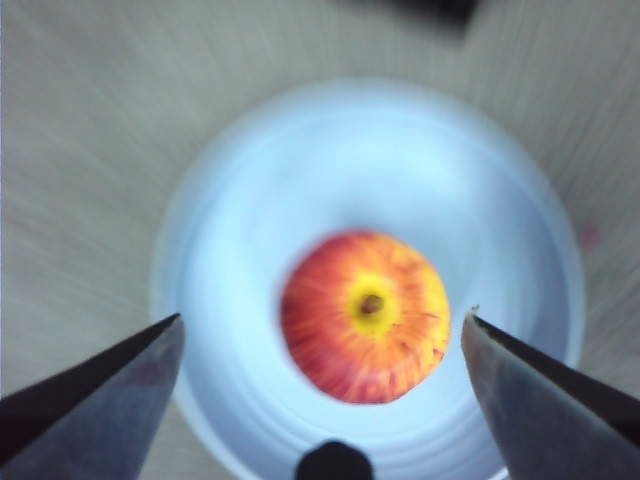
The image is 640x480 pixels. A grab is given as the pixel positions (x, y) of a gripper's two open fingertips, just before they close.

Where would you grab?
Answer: [[501, 262], [571, 255]]

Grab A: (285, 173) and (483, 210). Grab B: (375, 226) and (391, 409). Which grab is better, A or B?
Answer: B

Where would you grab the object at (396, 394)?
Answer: [[304, 404], [411, 231]]

